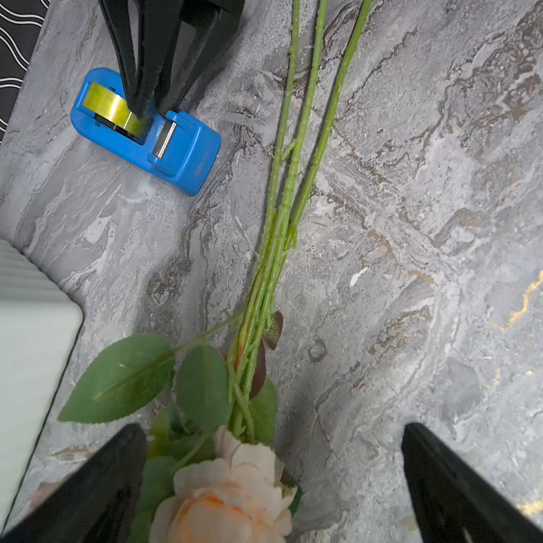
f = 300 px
[request] Determine if the end effector, advanced 10 centimeters along its pointing direction, would still be short of the blue tape dispenser seen at (173, 145). Return a boolean.
[reply] true
[request] what correction lines the end effector up with the blue tape dispenser seen at (173, 145)? horizontal and vertical
(in cm) No need to be exact.
[reply] left 7, then up 6
